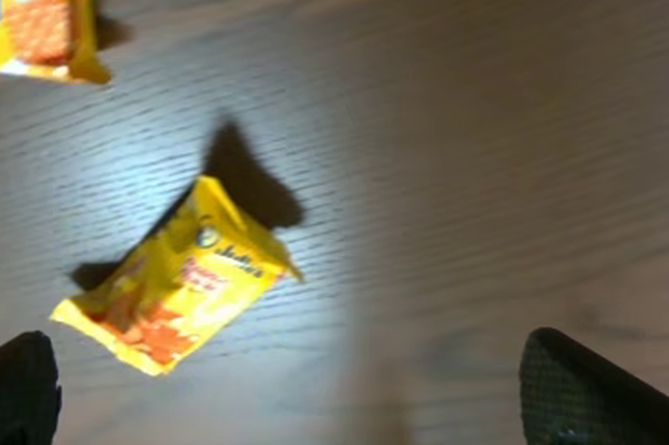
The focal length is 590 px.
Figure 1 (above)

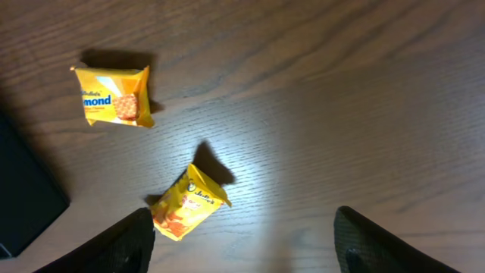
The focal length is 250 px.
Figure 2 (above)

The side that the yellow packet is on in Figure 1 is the left.
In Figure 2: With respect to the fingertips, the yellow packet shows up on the left side of the frame.
